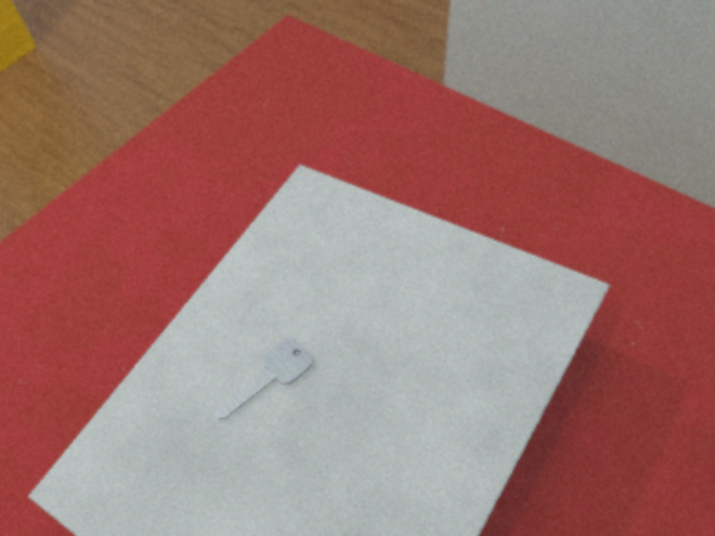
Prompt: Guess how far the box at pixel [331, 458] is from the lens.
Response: About 0.274 m

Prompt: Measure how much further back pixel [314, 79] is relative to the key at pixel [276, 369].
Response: About 0.208 m

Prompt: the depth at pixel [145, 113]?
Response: About 1.425 m

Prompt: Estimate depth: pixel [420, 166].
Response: About 0.446 m

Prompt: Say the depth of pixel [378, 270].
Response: About 0.332 m

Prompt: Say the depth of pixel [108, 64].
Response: About 1.539 m

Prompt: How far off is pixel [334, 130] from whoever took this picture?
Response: About 0.472 m

